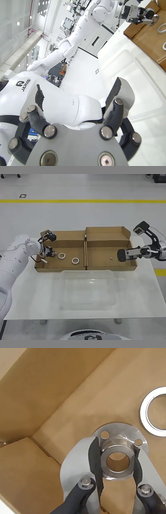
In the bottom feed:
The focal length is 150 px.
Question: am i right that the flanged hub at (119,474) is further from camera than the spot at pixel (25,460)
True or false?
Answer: False

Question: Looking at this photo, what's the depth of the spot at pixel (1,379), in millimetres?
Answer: 132 mm

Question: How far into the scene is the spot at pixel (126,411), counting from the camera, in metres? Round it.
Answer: 0.16 m

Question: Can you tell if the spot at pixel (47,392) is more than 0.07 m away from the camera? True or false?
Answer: True

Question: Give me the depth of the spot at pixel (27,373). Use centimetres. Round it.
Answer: 14 cm

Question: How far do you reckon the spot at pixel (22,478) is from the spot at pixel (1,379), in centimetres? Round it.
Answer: 9 cm

